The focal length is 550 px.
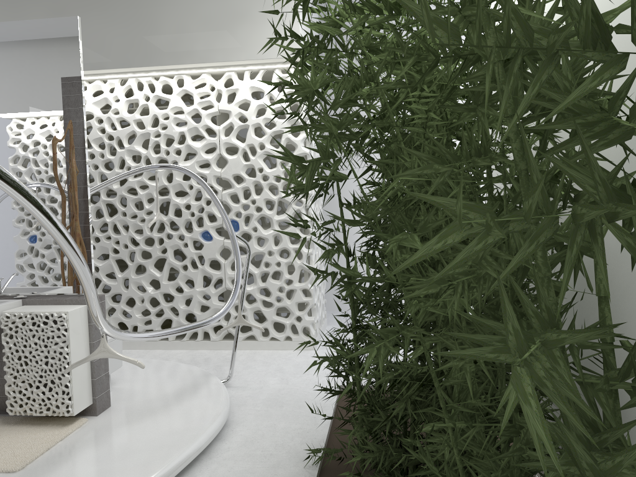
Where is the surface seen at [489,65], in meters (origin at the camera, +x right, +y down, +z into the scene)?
(0.17, -0.17, 0.53)

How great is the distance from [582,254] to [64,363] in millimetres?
3399

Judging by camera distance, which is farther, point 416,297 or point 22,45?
point 22,45

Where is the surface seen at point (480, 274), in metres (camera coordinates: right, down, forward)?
(0.29, 0.06, 0.97)

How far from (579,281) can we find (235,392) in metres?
3.25

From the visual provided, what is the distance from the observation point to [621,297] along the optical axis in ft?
6.53

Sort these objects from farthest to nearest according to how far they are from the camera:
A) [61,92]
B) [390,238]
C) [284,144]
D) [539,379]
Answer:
[284,144] > [61,92] > [390,238] > [539,379]

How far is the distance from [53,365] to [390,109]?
9.53 feet

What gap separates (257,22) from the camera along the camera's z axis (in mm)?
5590

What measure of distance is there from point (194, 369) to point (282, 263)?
1611mm

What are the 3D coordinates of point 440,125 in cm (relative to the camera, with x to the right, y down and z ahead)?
(49, -45, 219)

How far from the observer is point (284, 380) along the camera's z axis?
5.11m

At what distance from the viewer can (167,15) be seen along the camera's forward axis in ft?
18.7

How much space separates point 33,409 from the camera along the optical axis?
3.70 meters

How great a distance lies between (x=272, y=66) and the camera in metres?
5.95

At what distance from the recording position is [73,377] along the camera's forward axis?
3.71 metres

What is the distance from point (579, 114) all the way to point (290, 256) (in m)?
5.35

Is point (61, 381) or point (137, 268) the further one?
point (137, 268)

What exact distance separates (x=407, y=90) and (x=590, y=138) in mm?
1230

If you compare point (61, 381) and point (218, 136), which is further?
point (218, 136)

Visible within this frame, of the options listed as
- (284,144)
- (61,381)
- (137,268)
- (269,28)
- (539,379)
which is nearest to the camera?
(539,379)

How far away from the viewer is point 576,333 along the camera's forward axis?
2.35ft

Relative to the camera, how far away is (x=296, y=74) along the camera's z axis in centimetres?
268
